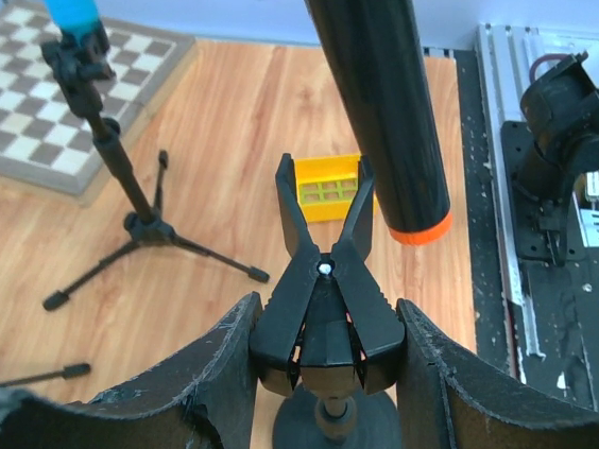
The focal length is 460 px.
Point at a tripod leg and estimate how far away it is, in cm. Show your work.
Pixel: (57, 298)
Edges: (45, 308), (137, 243)
Size in the image = √((137 - 45)² + (308 - 243)²) = 113 px
True size ≈ 10.4 cm
Depth = focal length · true size / size in the image = 460 · 10.4 / 113 = 42.3 cm
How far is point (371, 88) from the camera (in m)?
0.168
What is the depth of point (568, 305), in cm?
45.6
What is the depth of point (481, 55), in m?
0.662
